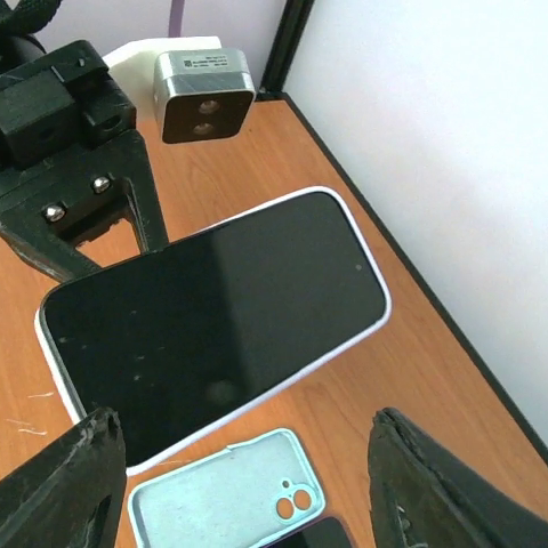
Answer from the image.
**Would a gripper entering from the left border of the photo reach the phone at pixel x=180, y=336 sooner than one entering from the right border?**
Yes

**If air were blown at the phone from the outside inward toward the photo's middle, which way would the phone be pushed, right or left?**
Right

